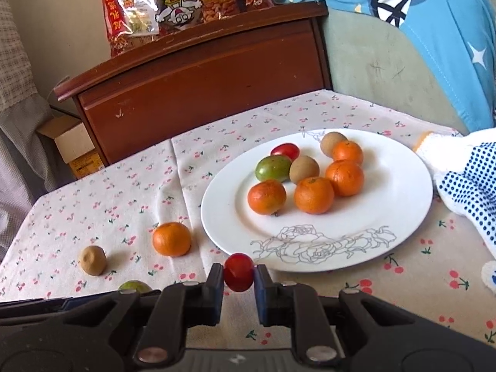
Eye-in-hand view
Give your best guess for how wide the small orange fruit at (x=314, y=195) is. Reply in plain English.
It's about 3.1 centimetres across.
Distance of the plate at (x=363, y=226) from the lens? Reply in plain English.
Around 18.8 centimetres.
Estimate the distance between the camera and the small orange fruit at (x=314, y=195). Reply in plain English.
Its depth is about 20.4 centimetres.
